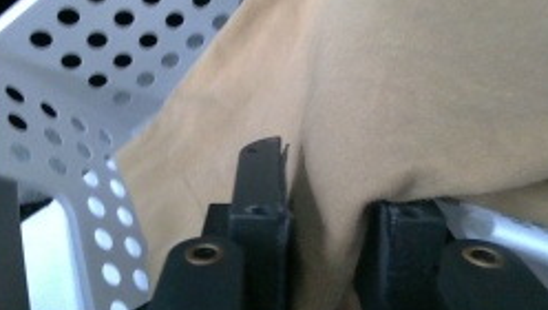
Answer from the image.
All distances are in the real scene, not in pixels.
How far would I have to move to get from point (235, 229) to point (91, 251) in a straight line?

around 115 mm

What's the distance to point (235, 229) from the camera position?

around 77 mm

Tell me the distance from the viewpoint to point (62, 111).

around 204 mm

